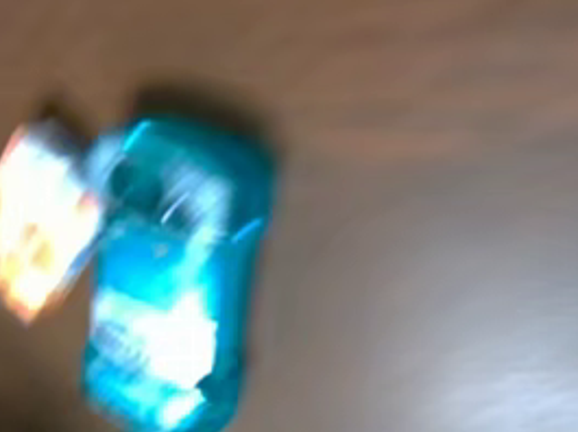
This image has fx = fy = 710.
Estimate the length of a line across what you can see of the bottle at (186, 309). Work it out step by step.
True size ≈ 7.0 cm
Edge pixels: (93, 309), (248, 310)
Apparent size = sqrt((248 - 93)^2 + (310 - 309)^2) = 155 px
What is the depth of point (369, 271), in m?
0.297
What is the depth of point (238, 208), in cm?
27.8
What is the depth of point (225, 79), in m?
0.290
